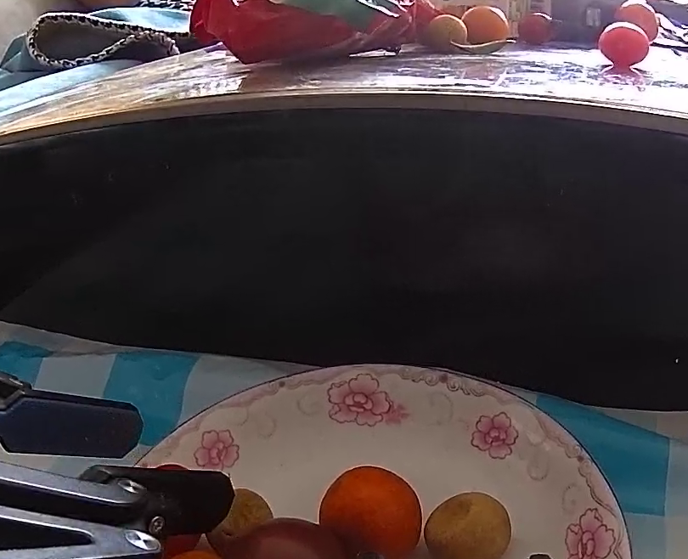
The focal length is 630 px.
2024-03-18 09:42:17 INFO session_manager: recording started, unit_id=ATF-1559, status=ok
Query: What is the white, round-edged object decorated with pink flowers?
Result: A plate
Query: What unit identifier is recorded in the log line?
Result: ATF-1559
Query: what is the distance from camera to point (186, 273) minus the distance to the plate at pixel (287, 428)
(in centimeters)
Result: The difference in camera distance, point (186, 273) minus the plate at pixel (287, 428), is 5.5 cm.
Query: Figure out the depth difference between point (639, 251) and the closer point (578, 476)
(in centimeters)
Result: Relative to point (578, 476), point (639, 251) is further back by 2.9 cm.
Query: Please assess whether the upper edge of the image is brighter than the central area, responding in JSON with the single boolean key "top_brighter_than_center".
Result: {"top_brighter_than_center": true}
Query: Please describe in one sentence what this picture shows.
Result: A dark gripper reaches over a floral plate holding several round fruits or vegetables, with a dark area behind it and more round produce and a red bag on a shiny surface at the top.
